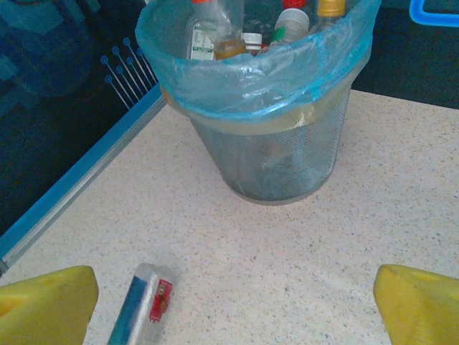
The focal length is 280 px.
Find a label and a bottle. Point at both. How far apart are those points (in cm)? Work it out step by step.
Label: pixel (203, 37), depth ≈ 36.1 cm
Bottle: pixel (292, 25), depth ≈ 34.0 cm
Offset in the image plane ≈ 11.1 cm
Depth offset = 36.1 - 34.0 = 2.1 cm
Straight-line distance = sqrt(offset in the image plane^2 + depth offset^2) = sqrt(11.1^2 + 2.1^2) = 11.3 cm
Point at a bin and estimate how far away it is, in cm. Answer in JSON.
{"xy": [271, 143], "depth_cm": 33.1}
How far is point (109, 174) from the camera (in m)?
0.601
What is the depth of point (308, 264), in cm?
40.0
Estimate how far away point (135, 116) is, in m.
0.725
